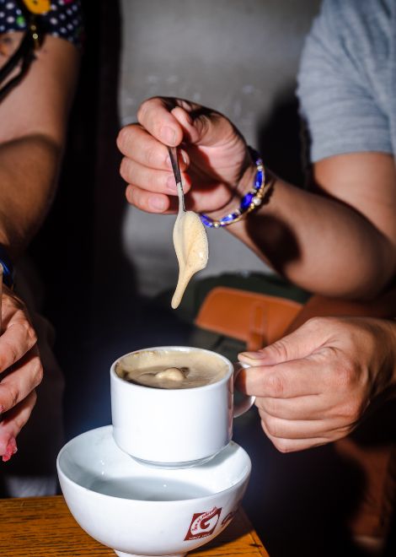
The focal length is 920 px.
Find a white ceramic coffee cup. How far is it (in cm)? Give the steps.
Location: (174, 417)
Edge pixels: (112, 420), (252, 403)
Apparent size = sqrt((252 - 112)^2 + (420 - 403)^2) = 141 px
Real size ≈ 7.8 cm
Distance from the camera = focal length * real size / apparent size = 920 * 7.8 / 141 = 50.9 cm
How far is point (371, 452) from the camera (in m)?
0.867
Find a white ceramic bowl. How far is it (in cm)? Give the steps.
Location: (149, 496)
Edge pixels: (61, 486), (237, 506)
Apparent size = sqrt((237 - 61)^2 + (506 - 486)^2) = 177 px
Real size ≈ 9.6 cm
Distance from the camera = focal length * real size / apparent size = 920 * 9.6 / 177 = 49.9 cm
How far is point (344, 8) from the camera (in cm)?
86.4
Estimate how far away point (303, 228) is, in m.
0.780
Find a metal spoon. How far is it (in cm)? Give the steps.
Location: (177, 175)
Edge pixels: (172, 147), (184, 212)
Apparent size = sqrt((184 - 172)^2 + (212 - 147)^2) = 66 px
Real size ≈ 4.3 cm
Distance from the camera = focal length * real size / apparent size = 920 * 4.3 / 66 = 59.9 cm
